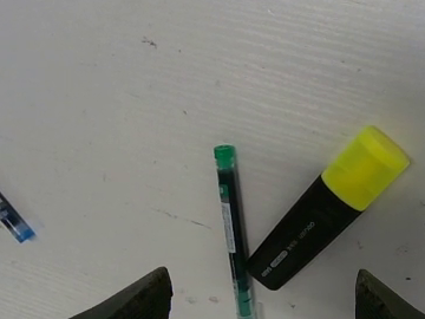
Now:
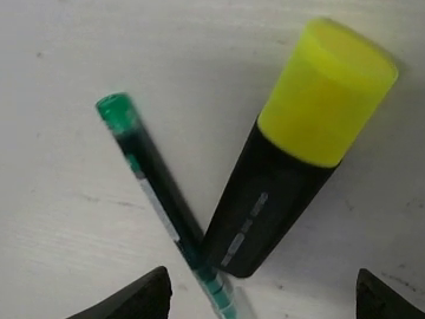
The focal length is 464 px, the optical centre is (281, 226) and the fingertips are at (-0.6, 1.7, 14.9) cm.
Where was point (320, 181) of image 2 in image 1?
[350, 219]
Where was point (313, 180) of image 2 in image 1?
[347, 218]
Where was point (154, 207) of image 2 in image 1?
[225, 224]
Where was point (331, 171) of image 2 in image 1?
[358, 214]
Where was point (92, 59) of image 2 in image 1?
[220, 122]
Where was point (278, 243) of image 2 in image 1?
[308, 263]
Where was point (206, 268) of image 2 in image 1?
[243, 280]
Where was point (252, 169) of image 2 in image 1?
[308, 204]
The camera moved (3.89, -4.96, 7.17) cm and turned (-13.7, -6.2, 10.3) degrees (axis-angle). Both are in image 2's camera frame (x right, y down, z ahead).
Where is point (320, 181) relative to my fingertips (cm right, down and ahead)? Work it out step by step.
Same point in image 1: (350, 219)
Lens distortion: small
Corrected for the turn = (350, 219) rotated by (13.7, 6.2, -10.3) degrees = (393, 87)
Shift in y = 87 - 181 = -94 px
Pixels from centre = 87 - 226 = -139 px
Depth = (focal length * move down - pixels from centre * move ahead) / shift = (464 * (-4.96) - (-139) * 7.17) / (-94) = (-2301.44 - (-996.63)) / (-94) = -1304.81 / (-94) = 13.9 cm
Right of the camera = (x - centre x) * depth / focal length = (320 - 281) * 13.9 / 464 = 1.2 cm
Down from the camera = (y - centre y) * depth / focal length = (181 - 226) * 13.9 / 464 = -1.3 cm
From the fingertips = (right, down, depth) - fingertips = (1.2, -1.3, 13.9) - (-0.6, 1.7, 14.9) = (1.8, -3.0, -1.0) cm
Would the fingertips close on that exact spot? no
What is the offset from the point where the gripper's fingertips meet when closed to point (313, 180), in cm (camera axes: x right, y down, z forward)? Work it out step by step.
Same point in image 1: (347, 218)
Lens distortion: small
Corrected for the turn = (347, 218) rotated by (13.7, 6.2, -10.3) degrees = (390, 86)
Shift in y = 86 - 180 = -94 px
Pixels from centre = 86 - 226 = -140 px
Depth = (focal length * move down - pixels from centre * move ahead) / shift = (464 * (-4.96) - (-140) * 7.17) / (-94) = (-2301.44 - (-1003.8)) / (-94) = -1297.64 / (-94) = 13.8 cm
Right of the camera = (x - centre x) * depth / focal length = (313 - 281) * 13.8 / 464 = 1.0 cm
Down from the camera = (y - centre y) * depth / focal length = (180 - 226) * 13.8 / 464 = -1.4 cm
From the fingertips = (right, down, depth) - fingertips = (1.0, -1.4, 13.8) - (-0.6, 1.7, 14.9) = (1.6, -3.1, -1.1) cm
Would the fingertips close on that exact spot? no
